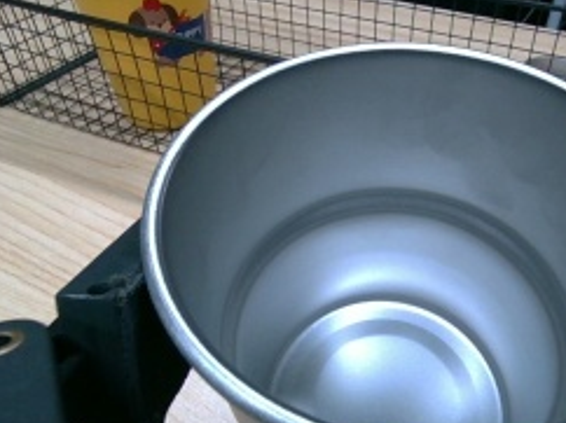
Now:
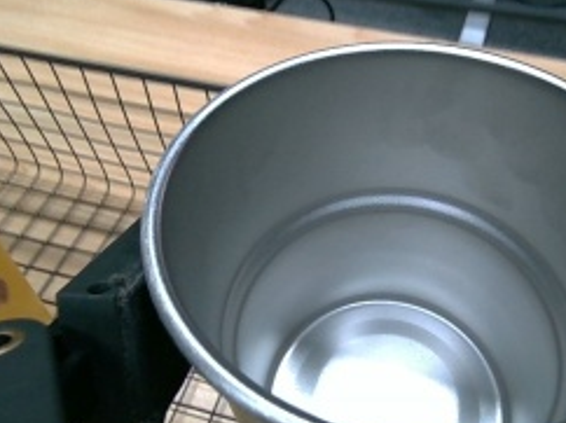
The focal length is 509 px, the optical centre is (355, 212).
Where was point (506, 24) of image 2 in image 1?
hidden
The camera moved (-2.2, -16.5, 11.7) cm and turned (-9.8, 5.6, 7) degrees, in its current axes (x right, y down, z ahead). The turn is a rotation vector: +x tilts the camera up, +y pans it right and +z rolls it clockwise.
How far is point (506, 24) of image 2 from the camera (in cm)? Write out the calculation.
Same point in image 1: hidden, so can't triangulate
Estimated depth ≈ 150.4 cm
